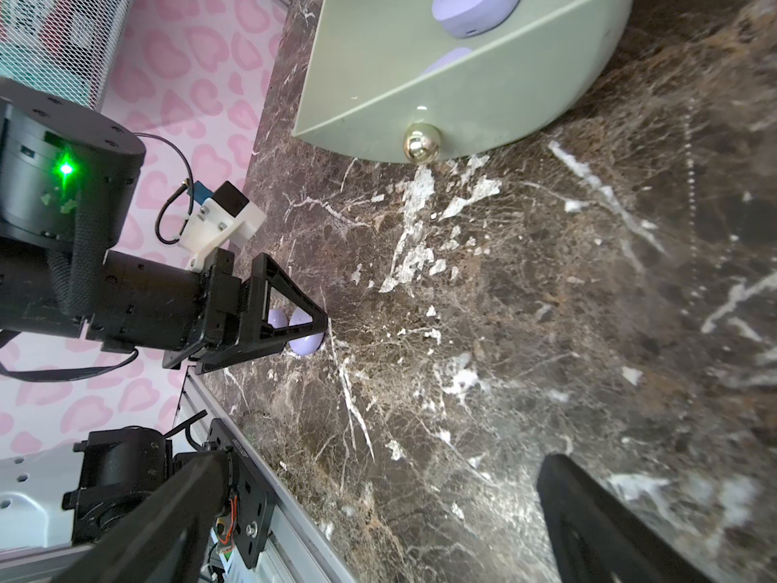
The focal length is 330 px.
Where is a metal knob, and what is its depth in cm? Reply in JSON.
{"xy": [422, 138], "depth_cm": 19.4}
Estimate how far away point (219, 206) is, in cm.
25.0
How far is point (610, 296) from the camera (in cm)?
15.9
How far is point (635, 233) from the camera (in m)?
0.157
